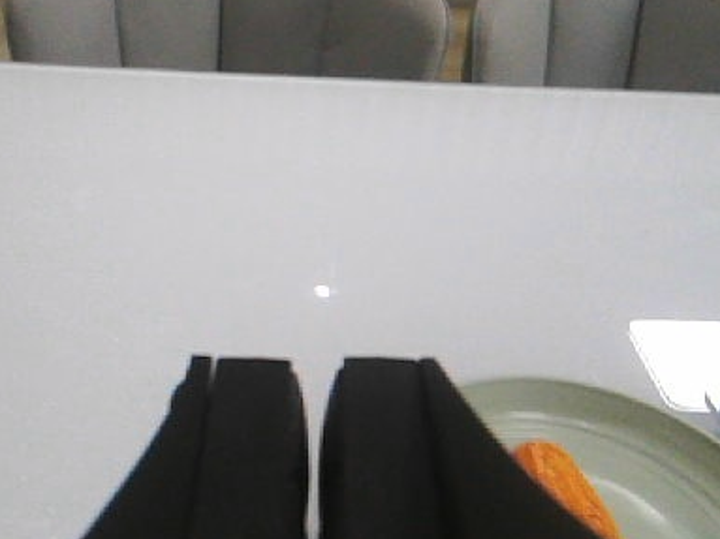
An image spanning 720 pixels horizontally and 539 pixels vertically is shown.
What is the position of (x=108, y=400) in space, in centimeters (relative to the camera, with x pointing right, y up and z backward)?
(-13.0, -6.8, -47.7)

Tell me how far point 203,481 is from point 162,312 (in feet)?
1.528

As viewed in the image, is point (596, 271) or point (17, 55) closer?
point (596, 271)

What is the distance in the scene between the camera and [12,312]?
1.731 ft

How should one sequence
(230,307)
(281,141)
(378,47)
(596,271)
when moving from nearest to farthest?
(230,307), (596,271), (281,141), (378,47)

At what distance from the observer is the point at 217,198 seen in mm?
655

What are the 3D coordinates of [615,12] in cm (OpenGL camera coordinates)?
(32.4, 32.7, -117.2)

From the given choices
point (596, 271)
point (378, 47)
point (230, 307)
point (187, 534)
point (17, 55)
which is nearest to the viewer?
point (187, 534)

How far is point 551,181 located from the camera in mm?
730

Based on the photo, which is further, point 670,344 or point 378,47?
point 378,47

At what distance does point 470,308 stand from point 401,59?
54.9cm

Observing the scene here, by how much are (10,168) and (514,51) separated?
0.654 metres

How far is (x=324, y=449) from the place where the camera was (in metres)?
0.101

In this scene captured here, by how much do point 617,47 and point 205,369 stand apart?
117.3cm

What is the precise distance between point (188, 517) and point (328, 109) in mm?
735

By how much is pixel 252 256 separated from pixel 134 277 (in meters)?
0.078

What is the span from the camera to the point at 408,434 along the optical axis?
3.91 inches

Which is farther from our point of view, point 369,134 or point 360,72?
point 360,72

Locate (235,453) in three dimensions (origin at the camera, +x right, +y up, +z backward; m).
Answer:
(-0.012, -0.018, -0.093)

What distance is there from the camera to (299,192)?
675 millimetres

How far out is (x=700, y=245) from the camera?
26.45 inches

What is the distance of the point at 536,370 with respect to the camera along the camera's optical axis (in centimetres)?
53.6

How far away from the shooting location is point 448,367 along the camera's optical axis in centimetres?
53.0
